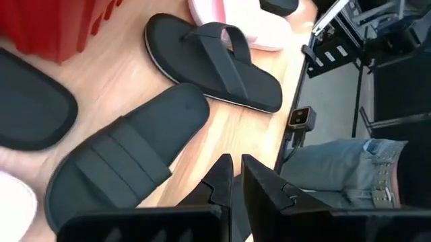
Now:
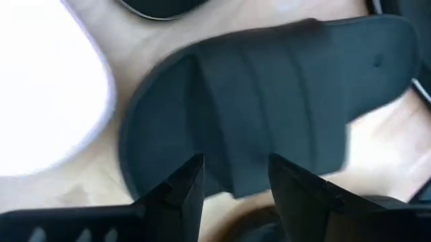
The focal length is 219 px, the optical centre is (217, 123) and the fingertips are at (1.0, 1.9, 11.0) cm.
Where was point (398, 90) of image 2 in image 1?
[206, 114]
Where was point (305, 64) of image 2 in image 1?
[125, 144]
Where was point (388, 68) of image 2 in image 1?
[194, 107]
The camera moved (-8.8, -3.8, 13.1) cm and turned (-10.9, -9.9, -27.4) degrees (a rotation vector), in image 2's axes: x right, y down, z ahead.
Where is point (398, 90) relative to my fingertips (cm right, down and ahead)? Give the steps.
Match in image 1: (206, 114)
Lens distortion: small
Without the rotation = (206, 114) rotated by (10.9, 9.9, 27.4) degrees = (259, 78)
Shift in x = 259 - 398 = -139 px
Pixels from centre = 259 - 217 = 42 px
Depth = (focal length · move right - pixels from centre · move ahead) / shift = (219 · (-8.8) - 42 · 13.1) / (-139) = (-1927.2 - 550.2) / (-139) = -2477.4 / (-139) = 17.8 cm
Right of the camera ≈ 15.0 cm
Down from the camera ≈ -2.7 cm
Offset = (right, down, depth) - fingertips = (15.0, -2.7, 17.8) - (1.0, 1.9, 11.0) = (14.0, -4.6, 6.8) cm
Between the fingers? no
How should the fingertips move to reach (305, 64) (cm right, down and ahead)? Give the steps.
Match in image 1: (125, 144)
Lens distortion: small
Without the rotation = (125, 144) rotated by (10.9, 9.9, 27.4) degrees = (175, 69)
Shift in x = 175 - 305 = -130 px
Pixels from centre = 175 - 217 = -42 px
Depth = (focal length · move right - pixels from centre · move ahead) / shift = (219 · (-8.8) - (-42) · 13.1) / (-130) = (-1927.2 - (-550.2)) / (-130) = -1377 / (-130) = 10.6 cm
Right of the camera = (x - centre x) · depth / focal length = (305 - 217) · 10.6 / 219 = 4.3 cm
Down from the camera = (y - centre y) · depth / focal length = (64 - 123) · 10.6 / 219 = -2.9 cm
Offset = (right, down, depth) - fingertips = (4.3, -2.9, 10.6) - (1.0, 1.9, 11.0) = (3.3, -4.8, -0.4) cm
Between the fingers? no
